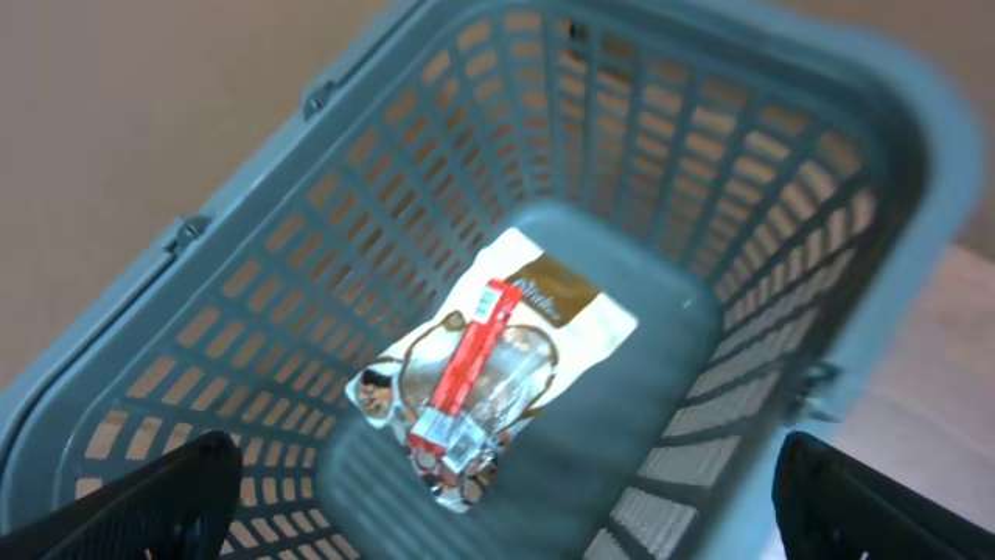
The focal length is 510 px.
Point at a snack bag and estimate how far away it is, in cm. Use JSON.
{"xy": [526, 325], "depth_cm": 44.6}
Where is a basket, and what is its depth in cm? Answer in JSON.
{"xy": [723, 150], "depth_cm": 31.6}
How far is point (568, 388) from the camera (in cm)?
44.3
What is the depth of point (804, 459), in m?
0.08
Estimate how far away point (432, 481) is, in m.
0.41
